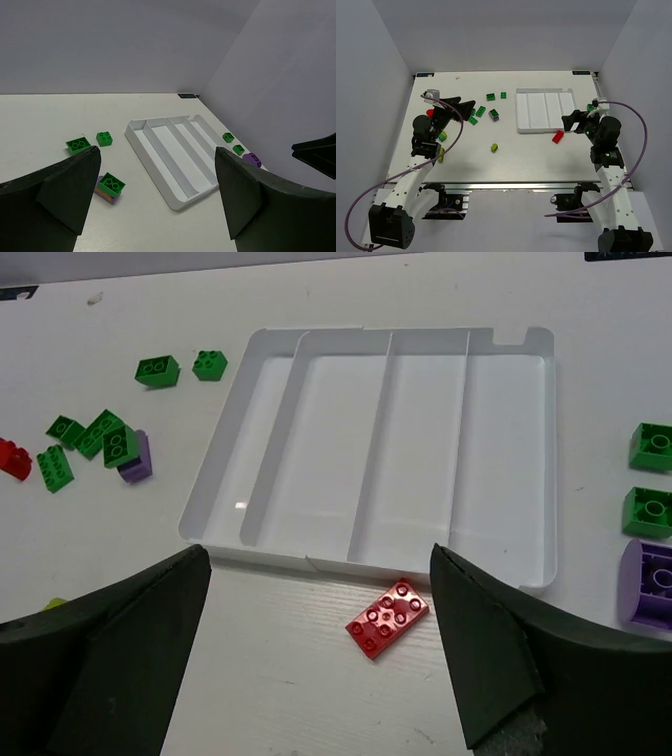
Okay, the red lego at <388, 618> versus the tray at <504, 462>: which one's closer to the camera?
Looks like the red lego.

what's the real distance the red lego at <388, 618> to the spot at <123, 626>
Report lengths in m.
I get 0.264 m.

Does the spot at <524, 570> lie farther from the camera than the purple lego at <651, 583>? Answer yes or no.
yes

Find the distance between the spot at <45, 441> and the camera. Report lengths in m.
That's 0.552 m.

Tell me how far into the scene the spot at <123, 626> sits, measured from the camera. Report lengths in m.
Roughly 0.091 m.

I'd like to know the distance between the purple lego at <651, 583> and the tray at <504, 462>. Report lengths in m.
The distance is about 0.153 m.

